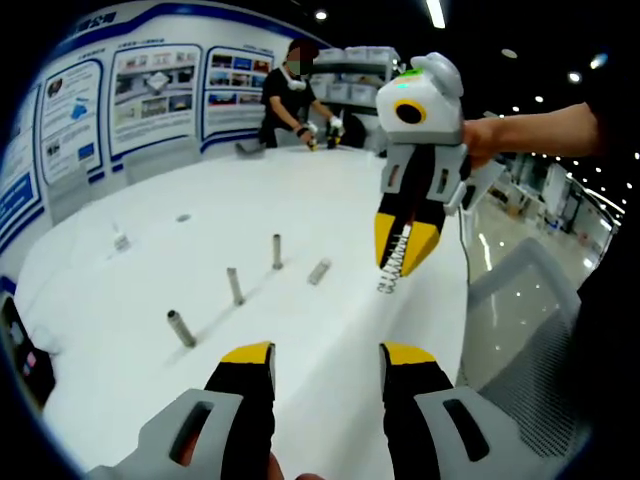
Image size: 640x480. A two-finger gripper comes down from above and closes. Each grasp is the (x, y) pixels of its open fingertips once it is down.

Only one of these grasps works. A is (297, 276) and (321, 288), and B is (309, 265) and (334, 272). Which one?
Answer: B

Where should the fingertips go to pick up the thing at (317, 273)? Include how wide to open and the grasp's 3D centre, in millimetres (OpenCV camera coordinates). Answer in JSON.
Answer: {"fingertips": [[304, 263], [337, 277]], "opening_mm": 59, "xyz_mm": [-5, 39, 330]}

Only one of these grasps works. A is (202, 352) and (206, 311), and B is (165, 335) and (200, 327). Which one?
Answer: B

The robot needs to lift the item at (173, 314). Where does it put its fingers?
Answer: [[180, 352], [185, 312]]

